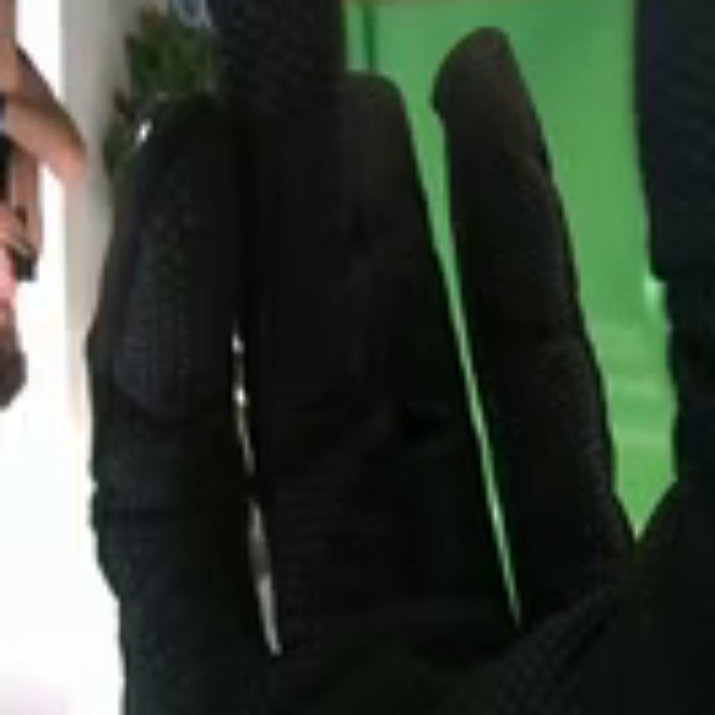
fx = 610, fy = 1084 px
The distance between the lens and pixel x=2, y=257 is 7.8 feet.
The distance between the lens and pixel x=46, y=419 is 9.3 feet.
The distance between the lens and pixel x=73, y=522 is 9.3 feet.
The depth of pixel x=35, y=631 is 9.4 feet.
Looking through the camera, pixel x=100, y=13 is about 9.5 feet away.
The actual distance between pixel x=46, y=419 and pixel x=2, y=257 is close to 1.9 feet.
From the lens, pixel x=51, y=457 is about 9.3 feet away.
